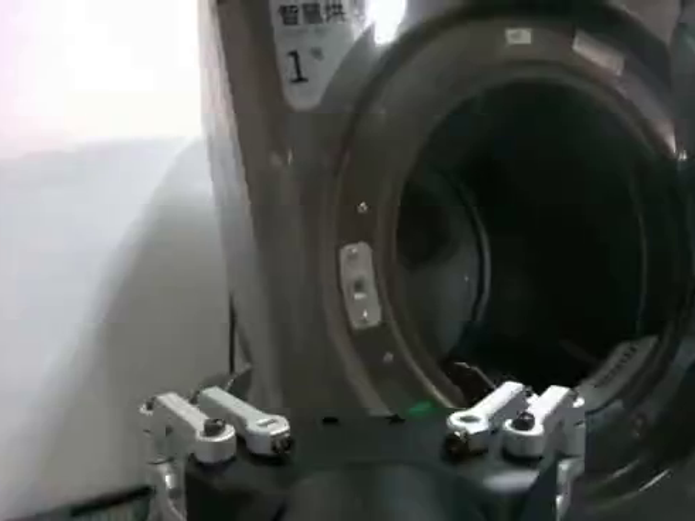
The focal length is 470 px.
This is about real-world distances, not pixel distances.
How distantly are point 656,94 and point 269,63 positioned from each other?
48.9cm

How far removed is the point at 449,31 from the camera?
525 mm

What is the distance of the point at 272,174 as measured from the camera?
1.558ft

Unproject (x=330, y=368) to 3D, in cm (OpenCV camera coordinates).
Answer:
(-1.8, 10.9, 47.2)

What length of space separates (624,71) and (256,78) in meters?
0.46

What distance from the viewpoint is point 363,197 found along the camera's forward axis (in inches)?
19.20

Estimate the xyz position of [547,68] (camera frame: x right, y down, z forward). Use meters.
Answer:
(0.244, -0.235, 0.577)

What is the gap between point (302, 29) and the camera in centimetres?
47.0

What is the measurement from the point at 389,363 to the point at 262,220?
0.651ft

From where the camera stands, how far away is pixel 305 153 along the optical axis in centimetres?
46.9

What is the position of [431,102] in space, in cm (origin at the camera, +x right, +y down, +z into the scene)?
(9.2, -17.5, 52.1)

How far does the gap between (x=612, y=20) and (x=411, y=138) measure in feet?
1.01

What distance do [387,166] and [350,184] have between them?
0.05 metres

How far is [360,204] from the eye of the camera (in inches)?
19.14

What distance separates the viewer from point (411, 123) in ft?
1.67

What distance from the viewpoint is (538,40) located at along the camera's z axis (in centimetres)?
56.7

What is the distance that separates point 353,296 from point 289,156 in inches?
6.13

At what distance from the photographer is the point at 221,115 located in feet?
1.84
